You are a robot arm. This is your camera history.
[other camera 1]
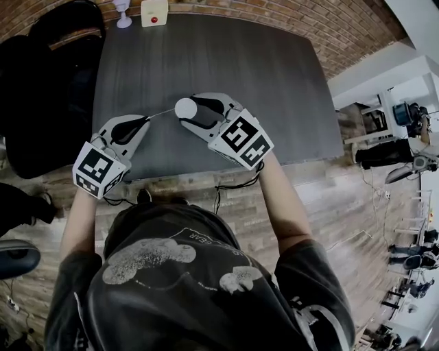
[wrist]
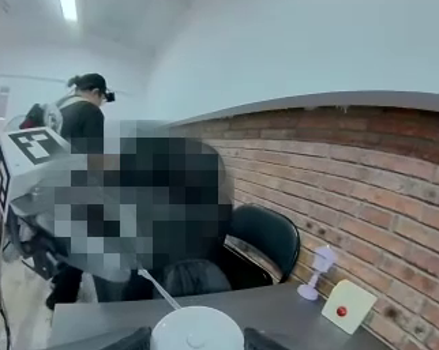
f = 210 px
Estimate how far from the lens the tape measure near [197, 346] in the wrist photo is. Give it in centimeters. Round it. 8 centimetres.
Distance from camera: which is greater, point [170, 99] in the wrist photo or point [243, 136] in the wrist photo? Point [170, 99] in the wrist photo.
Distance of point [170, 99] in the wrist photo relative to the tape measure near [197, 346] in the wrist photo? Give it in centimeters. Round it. 237 centimetres.
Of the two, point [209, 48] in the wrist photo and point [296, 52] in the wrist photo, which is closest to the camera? Point [296, 52] in the wrist photo.
